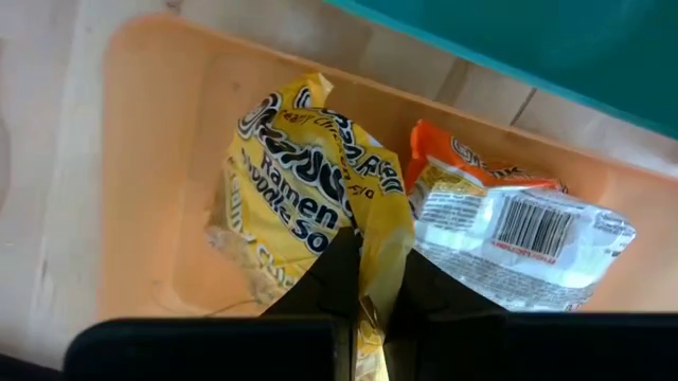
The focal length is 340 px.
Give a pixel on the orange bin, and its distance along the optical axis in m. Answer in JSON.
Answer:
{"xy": [159, 126], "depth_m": 0.185}

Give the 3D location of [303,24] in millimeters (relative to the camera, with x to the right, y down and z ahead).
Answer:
(-16, -79, 166)

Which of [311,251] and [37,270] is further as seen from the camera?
[37,270]

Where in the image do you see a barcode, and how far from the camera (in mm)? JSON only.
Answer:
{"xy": [520, 229], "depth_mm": 159}

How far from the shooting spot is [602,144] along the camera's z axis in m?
0.189

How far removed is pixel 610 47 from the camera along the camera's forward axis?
0.529 ft

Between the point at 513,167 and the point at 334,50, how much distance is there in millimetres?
105

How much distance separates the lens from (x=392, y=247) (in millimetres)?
80

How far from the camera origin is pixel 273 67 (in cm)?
17.4

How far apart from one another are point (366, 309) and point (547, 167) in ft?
0.539

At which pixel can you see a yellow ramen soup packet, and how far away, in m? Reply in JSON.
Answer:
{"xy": [307, 181], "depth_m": 0.114}

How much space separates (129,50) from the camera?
17.1 cm

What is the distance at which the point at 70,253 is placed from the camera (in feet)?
0.712

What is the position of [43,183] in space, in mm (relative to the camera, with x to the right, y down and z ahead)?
(-171, -3, 199)

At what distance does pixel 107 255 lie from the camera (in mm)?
216

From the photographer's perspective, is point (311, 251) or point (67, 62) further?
point (67, 62)

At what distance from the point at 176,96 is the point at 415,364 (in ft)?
0.564

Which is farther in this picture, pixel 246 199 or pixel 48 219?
pixel 48 219

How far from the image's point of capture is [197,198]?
0.660 feet

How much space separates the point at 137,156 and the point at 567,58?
229 millimetres
